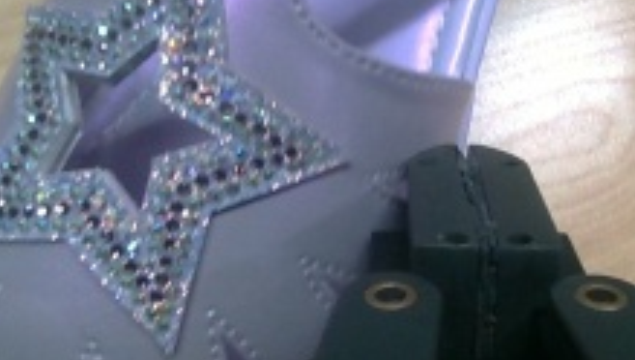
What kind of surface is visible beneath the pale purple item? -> A light wooden surface
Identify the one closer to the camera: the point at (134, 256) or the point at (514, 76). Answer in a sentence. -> The point at (134, 256) is closest.
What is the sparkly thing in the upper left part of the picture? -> It is a star-shaped decoration covered in small shiny stones.
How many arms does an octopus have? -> An octopus has eight arms.
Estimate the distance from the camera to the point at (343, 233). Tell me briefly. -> Maybe 9.2 cm.
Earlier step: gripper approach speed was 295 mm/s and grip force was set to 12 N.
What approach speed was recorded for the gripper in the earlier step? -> 295 mm/s
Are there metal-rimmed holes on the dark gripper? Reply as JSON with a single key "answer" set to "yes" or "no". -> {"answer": "yes"}
